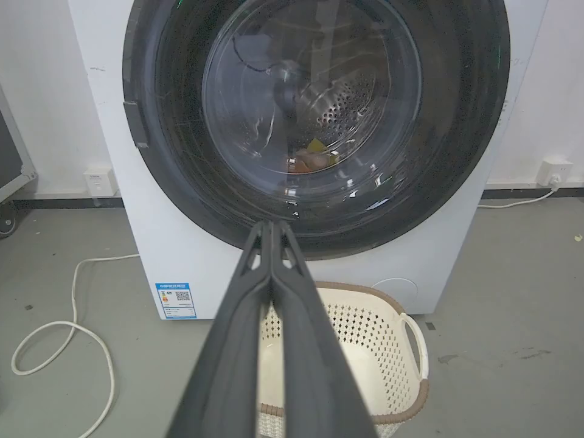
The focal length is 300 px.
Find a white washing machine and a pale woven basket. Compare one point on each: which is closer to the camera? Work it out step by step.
White washing machine: at (302, 111), depth ~ 46.9 cm
Pale woven basket: at (372, 323), depth ~ 58.7 cm
Comparison: 46.9 < 58.7
Closer to the camera: white washing machine
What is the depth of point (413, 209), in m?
0.469
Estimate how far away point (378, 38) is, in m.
0.401
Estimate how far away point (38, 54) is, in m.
0.884
